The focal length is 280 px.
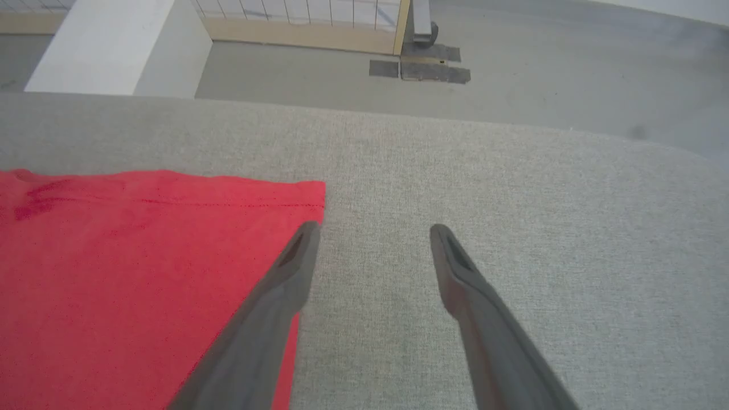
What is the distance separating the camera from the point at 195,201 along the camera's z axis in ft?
0.65

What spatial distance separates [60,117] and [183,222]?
0.15 m

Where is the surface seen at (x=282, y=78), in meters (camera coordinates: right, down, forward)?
(-0.204, -0.306, 0.684)

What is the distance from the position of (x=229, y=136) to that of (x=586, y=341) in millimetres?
298

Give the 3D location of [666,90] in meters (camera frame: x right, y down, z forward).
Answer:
(0.822, -0.310, 0.738)

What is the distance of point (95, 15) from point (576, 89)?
1108 millimetres

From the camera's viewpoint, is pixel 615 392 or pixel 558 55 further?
pixel 558 55

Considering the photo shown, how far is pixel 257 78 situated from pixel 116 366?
669 millimetres

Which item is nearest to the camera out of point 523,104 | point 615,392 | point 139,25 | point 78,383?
point 78,383

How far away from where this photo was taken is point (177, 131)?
22.0 centimetres

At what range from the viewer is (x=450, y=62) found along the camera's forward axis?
71.8 cm

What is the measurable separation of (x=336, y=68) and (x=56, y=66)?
21.81 inches

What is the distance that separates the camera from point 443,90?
27.22 inches

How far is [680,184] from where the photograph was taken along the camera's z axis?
0.25 metres

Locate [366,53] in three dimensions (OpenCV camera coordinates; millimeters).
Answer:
(1, -368, 686)

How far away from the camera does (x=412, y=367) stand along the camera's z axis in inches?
6.71

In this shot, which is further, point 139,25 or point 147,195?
point 139,25

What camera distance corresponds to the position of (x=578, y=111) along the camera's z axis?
0.69 m

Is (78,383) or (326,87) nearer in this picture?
(78,383)

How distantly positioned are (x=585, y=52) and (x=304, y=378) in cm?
101.2

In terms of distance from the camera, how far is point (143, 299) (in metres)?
0.17

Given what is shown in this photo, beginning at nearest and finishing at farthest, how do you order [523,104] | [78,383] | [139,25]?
1. [78,383]
2. [139,25]
3. [523,104]

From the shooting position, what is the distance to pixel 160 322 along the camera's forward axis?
0.547 ft
